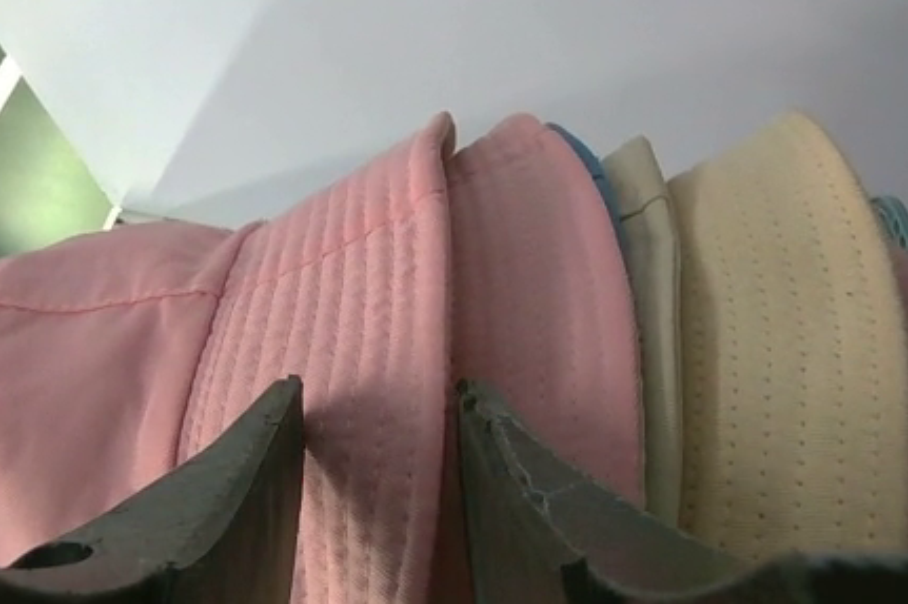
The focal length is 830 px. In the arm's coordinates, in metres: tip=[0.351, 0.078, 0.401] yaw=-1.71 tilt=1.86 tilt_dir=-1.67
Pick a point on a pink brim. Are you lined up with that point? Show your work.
Pink brim: at (348, 310)
Going straight down, the gripper lands at: (379, 404)
Error right in the picture: about 0.016 m (as if seen from straight overhead; perspective puts the point's pixel left of the landing spot)
Error up in the picture: about -0.003 m
Picture right, in the arm's axes = (cos(yaw), sin(yaw)) = (cos(-1.71), sin(-1.71)) = (-0.139, -0.990)
Picture up, in the arm's axes = (-sin(yaw), cos(yaw)) = (0.990, -0.139)
Move = error right * picture right + error up * picture up = 0.016 * (-0.139, -0.990) + (-0.003) * (0.990, -0.139) = (-0.005, -0.015) m
New position = tip + move = (0.351, 0.078) + (-0.005, -0.015) = (0.346, 0.063) m
Distance to move = sqrt((-0.005)^2 + (-0.015)^2) = 0.016 m
Lined up (within 0.02 m)? 0.016 < 0.02, so yes
